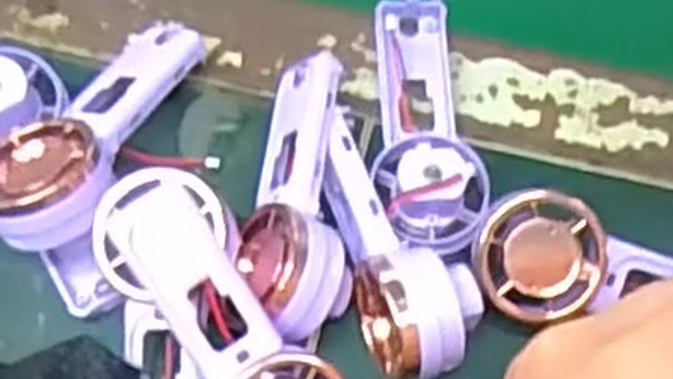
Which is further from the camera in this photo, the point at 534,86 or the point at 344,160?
the point at 534,86

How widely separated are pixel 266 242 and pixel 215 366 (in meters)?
0.050

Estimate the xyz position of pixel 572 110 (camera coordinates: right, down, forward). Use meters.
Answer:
(0.084, -0.028, 0.380)

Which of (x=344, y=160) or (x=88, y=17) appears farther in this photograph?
(x=88, y=17)

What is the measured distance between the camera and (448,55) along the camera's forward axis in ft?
1.270

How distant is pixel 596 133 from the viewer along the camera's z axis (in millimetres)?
376

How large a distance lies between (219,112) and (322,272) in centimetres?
8.6

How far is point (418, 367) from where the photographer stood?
314mm

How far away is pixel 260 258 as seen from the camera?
341mm

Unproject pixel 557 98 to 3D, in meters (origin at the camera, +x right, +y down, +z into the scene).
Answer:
(0.079, -0.032, 0.381)

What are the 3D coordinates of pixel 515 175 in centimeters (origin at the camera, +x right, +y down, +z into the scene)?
(6.2, -0.5, 37.0)

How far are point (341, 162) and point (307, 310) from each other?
0.052 m

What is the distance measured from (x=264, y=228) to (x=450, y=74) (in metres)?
0.094

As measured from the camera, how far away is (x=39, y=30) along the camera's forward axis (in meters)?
0.395

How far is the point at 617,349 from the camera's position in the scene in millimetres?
255

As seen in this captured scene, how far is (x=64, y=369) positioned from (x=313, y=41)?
6.15 inches

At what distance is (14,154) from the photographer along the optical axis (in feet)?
1.114

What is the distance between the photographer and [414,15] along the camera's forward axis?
0.382 m

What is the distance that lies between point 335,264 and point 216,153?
0.072 metres

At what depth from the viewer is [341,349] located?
1.126 feet
